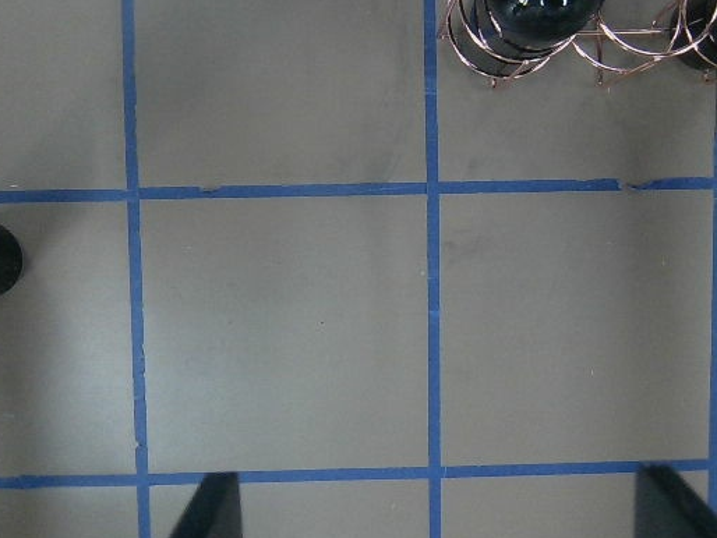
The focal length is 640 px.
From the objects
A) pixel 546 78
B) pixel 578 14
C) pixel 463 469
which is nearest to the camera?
pixel 578 14

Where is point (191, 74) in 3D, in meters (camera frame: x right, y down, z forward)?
(-0.134, -0.157, 0.519)

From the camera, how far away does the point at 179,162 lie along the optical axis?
52.7 cm

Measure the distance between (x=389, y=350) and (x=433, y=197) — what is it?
0.433 feet

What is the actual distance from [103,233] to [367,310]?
22.4 centimetres

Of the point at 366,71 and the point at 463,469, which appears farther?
the point at 463,469

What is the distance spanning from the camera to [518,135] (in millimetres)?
516

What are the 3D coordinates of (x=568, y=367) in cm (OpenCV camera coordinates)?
(17.5, 8.2, 53.5)

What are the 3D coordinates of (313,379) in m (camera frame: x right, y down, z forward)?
(-0.037, 0.092, 0.543)

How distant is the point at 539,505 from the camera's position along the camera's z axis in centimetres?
54.9

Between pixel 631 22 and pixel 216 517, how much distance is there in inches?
20.12

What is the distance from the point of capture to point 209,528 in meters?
0.124

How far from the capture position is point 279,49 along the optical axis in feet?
1.688

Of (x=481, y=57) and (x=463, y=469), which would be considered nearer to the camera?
(x=481, y=57)

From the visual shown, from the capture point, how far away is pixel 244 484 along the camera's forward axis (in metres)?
0.555

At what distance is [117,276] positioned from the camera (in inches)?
21.22

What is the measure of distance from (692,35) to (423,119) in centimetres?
20.9

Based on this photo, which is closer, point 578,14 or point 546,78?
point 578,14

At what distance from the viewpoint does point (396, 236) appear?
528 millimetres

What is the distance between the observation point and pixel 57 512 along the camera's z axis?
1.845ft

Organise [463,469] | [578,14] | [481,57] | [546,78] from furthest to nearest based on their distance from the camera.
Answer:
1. [463,469]
2. [546,78]
3. [481,57]
4. [578,14]

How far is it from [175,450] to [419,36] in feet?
1.301

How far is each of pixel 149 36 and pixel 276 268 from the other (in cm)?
21.2
